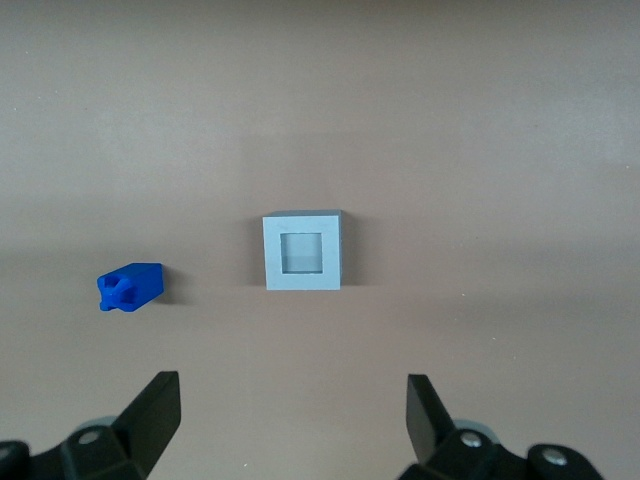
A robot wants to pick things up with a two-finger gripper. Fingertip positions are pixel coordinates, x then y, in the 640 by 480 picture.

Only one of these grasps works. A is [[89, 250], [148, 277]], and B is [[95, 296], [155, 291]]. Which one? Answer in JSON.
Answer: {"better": "B", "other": "slips"}

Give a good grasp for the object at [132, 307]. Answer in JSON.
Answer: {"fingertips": [[104, 264], [145, 315]]}

